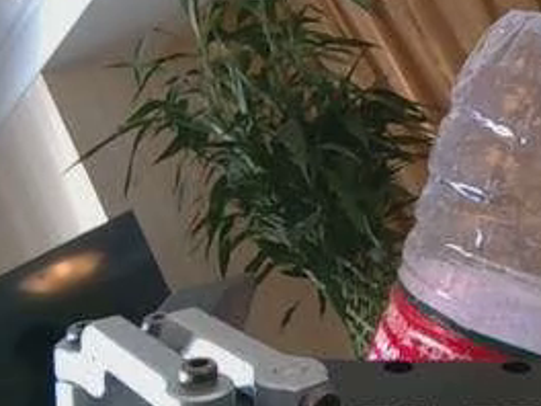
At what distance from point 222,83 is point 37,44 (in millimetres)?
888

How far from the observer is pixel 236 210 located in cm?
225.0

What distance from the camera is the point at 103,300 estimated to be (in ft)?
8.249

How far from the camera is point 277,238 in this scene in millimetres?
2218

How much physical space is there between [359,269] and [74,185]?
1189 mm

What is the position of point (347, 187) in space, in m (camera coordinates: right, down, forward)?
(0.196, -0.039, 2.028)

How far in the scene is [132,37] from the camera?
3012 millimetres

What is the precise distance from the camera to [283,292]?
306.1 cm

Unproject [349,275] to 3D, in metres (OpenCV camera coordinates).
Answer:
(0.215, 0.192, 2.178)

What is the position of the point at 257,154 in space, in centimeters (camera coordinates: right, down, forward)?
(-3.0, -12.9, 215.5)

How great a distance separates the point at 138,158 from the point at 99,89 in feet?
0.966

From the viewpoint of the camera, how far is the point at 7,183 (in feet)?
10.713

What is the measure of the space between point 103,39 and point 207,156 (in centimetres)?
93.4

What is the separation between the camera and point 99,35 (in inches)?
112.24

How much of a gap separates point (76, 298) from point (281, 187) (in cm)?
76.7

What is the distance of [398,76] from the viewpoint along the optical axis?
2.742 m

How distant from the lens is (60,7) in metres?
2.690
